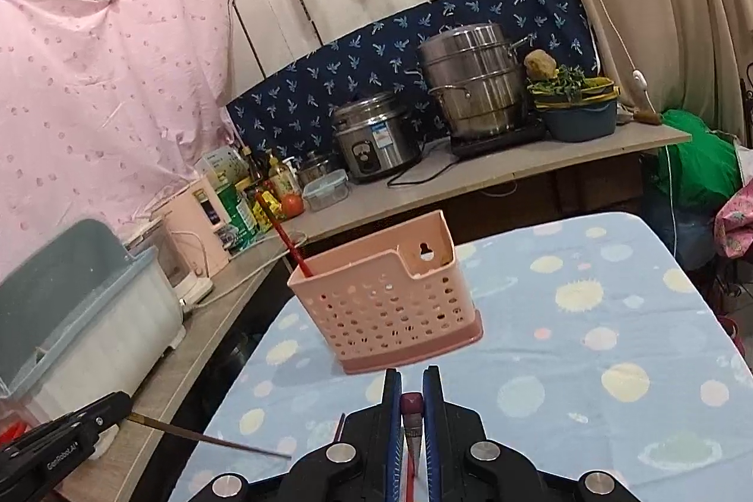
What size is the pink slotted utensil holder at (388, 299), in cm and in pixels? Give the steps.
Physical size ≈ 18.1 cm
Edge pixels: (317, 326), (462, 273)
Apparent size = √((462 - 317)² + (326 - 273)²) = 154 px
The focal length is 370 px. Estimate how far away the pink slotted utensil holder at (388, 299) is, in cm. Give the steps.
Distance from the camera = focal length × physical size / apparent size = 370 × 18.1 / 154 = 43.5 cm
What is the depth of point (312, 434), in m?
0.40
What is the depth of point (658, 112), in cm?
103.6
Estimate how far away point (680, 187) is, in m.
0.82
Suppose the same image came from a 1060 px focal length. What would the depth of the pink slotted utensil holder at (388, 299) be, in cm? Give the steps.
Distance from the camera = focal length × physical size / apparent size = 1060 × 18.1 / 154 = 124.6 cm
